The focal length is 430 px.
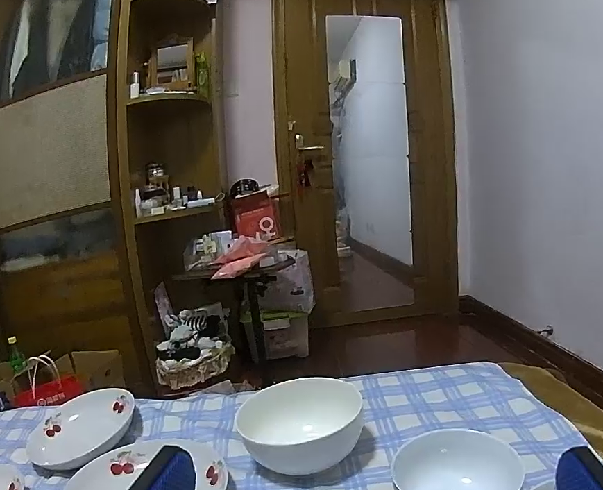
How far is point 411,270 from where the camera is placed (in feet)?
7.335

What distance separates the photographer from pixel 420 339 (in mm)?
1957

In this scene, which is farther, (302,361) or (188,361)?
(302,361)

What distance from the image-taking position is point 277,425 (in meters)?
0.456

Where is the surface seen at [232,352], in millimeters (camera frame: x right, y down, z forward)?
(-269, 395, 1576)

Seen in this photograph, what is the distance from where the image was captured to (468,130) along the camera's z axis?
6.835ft

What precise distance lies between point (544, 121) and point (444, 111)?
0.736m

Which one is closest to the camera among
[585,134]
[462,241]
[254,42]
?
[585,134]

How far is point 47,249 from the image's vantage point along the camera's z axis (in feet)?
5.035

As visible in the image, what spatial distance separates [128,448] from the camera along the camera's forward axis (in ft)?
1.433

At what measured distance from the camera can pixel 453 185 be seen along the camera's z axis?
2156 millimetres

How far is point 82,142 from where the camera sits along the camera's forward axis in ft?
4.623

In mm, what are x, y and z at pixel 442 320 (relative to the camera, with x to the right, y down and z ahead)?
(751, 394, 2179)

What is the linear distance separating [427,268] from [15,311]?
6.594 feet

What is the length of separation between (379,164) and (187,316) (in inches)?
48.04

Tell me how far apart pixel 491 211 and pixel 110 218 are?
167.3 cm

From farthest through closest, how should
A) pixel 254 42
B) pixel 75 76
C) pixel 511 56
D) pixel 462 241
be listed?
pixel 462 241 > pixel 254 42 > pixel 511 56 > pixel 75 76

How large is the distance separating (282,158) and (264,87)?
38.1 cm

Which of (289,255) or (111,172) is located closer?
(111,172)

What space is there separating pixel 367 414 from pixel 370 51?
202.9cm

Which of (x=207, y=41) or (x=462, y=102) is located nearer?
(x=207, y=41)

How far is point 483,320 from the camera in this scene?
2.023m

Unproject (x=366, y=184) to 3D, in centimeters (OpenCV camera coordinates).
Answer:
(32.3, -31.6, 218.3)
